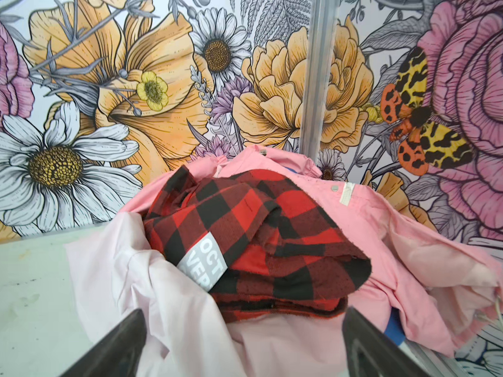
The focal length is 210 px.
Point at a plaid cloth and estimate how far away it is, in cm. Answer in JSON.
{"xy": [274, 244], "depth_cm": 20.8}
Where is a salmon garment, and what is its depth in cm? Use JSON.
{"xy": [406, 244], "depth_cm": 25.3}
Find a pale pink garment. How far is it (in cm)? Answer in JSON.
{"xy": [150, 294], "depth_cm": 20.4}
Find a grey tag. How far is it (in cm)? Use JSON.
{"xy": [206, 264], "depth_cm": 23.2}
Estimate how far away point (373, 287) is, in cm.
25.6
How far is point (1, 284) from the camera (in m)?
0.36
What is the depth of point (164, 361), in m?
0.18
